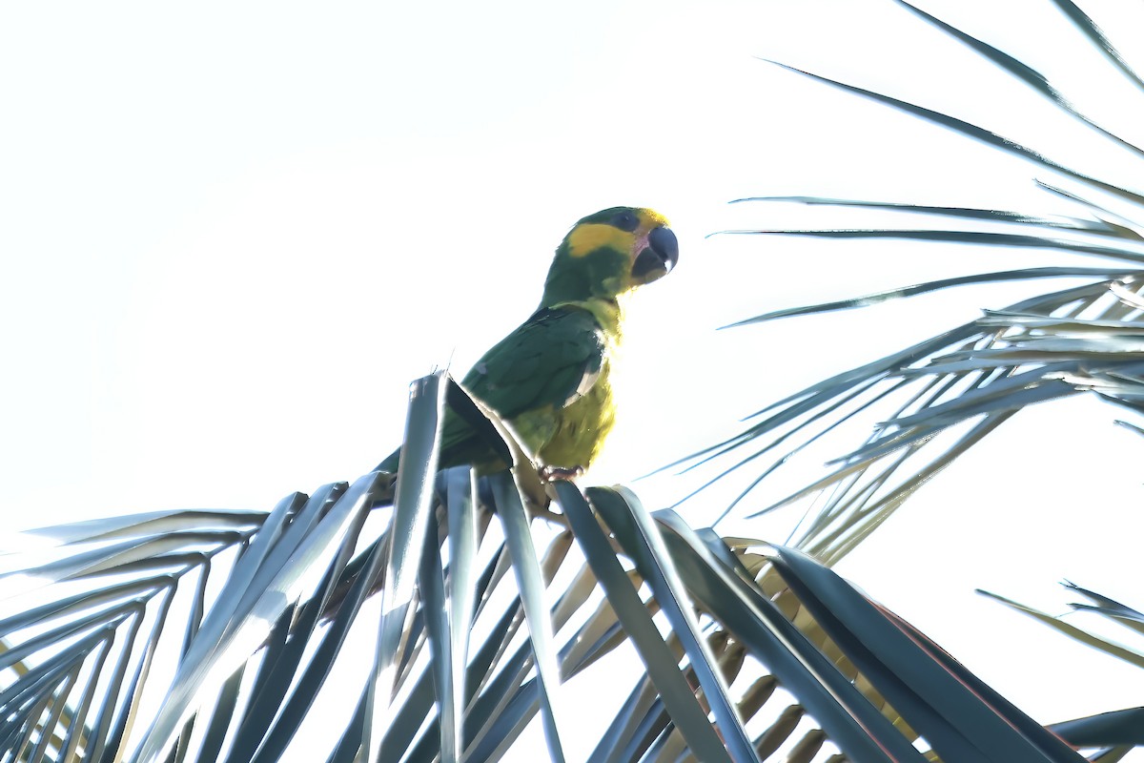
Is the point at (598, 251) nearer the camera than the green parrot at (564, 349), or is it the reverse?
the green parrot at (564, 349)
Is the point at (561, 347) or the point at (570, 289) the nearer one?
the point at (561, 347)
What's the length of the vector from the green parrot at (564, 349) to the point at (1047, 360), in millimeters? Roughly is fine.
519 mm
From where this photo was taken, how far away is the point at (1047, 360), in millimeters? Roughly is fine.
668 mm
